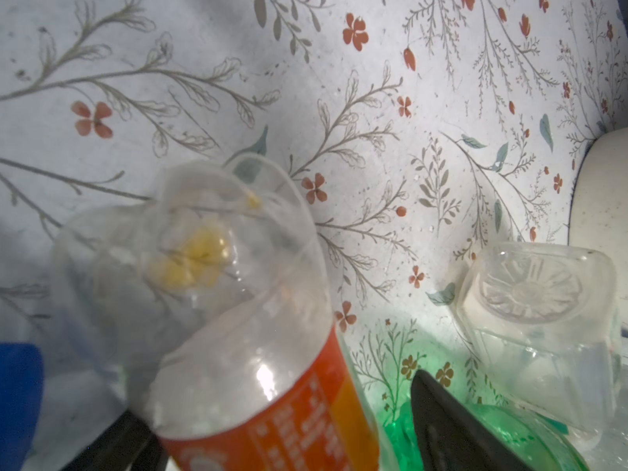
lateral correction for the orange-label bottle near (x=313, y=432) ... right 5 mm
